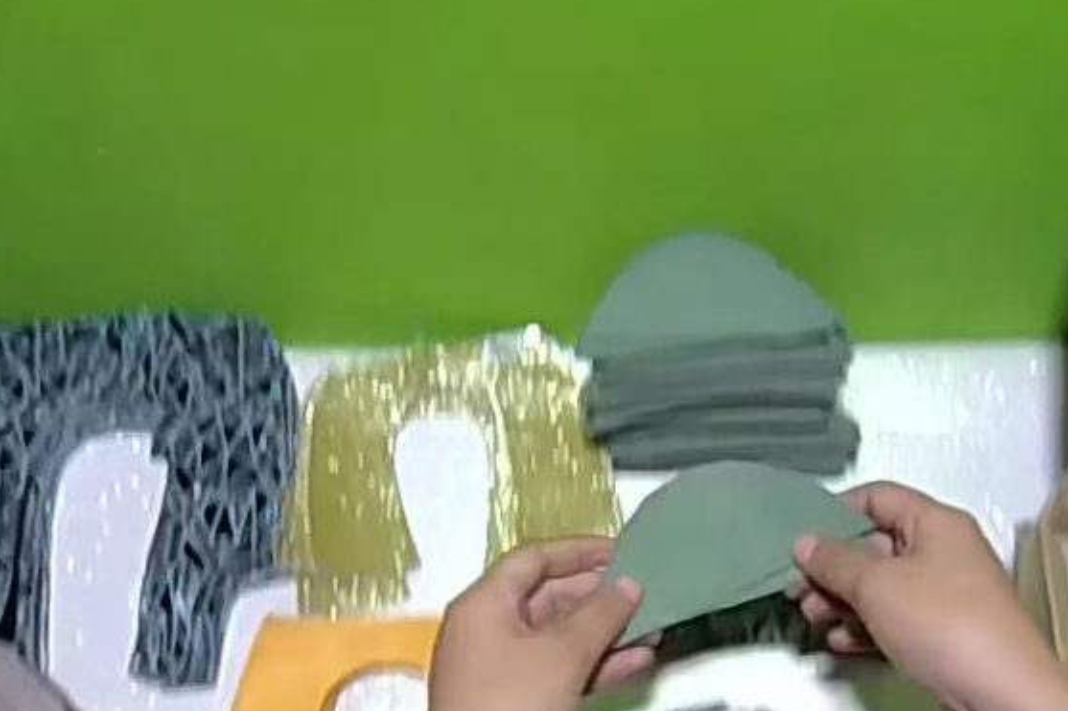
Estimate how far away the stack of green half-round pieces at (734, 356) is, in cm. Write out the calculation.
Edges: (578, 350), (851, 350)
Real size ≈ 13.5 cm
Size in pixels = 851 - 578 = 273 px
Focal length ≈ 1190 px
Distance from the camera = focal length * real size / size in pixels = 1190 * 13.5 / 273 = 58.8 cm
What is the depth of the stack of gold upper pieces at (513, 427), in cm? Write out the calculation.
Edges: (286, 565), (608, 465)
Real size ≈ 17.4 cm
Size in pixels = sqrt((608 - 286)^2 + (565 - 465)^2) = 337 px
Distance from the camera = focal length * real size / size in pixels = 1190 * 17.4 / 337 = 61.4 cm
